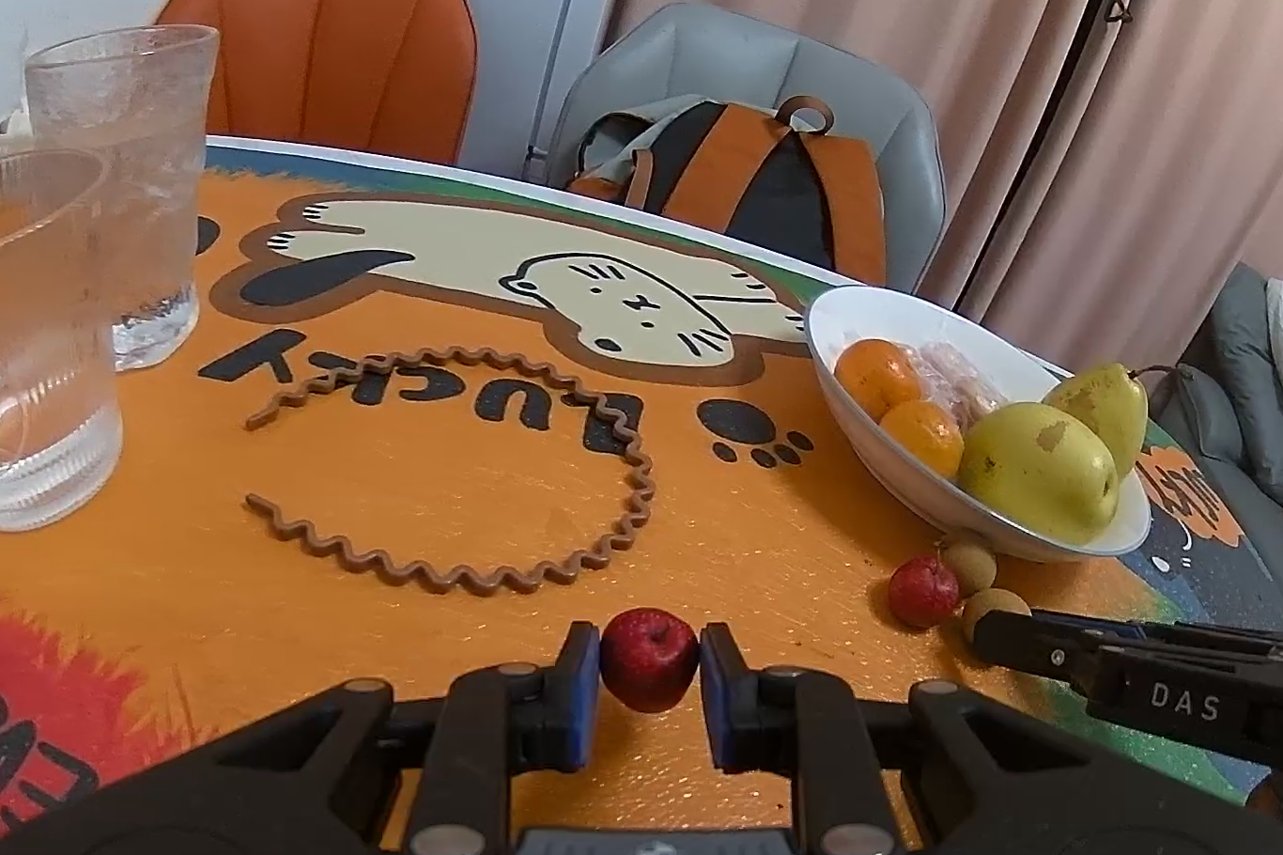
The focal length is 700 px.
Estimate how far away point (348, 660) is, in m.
0.170
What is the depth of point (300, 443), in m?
0.222
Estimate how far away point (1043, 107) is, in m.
1.243
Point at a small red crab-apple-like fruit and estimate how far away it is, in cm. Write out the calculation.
Position in the image: (650, 657)
Edge pixels: (646, 714), (651, 607)
Apparent span = sqrt((651 - 646)^2 + (714 - 607)^2) = 107 px
Real span ≈ 2.3 cm
Depth = focal length * real span / apparent span = 700 * 2.3 / 107 = 15.0 cm
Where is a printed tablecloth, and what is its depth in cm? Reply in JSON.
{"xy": [471, 524], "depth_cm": 21.9}
